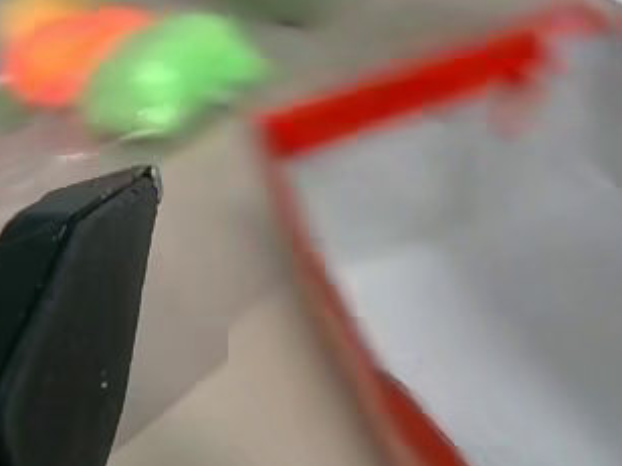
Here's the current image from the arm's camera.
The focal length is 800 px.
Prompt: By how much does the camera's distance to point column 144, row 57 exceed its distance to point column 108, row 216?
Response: 34.1 centimeters

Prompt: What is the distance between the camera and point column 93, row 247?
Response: 7.9 centimeters

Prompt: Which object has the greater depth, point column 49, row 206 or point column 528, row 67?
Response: point column 528, row 67

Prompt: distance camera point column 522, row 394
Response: 25.7 centimeters

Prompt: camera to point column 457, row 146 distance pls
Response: 31.4 centimeters

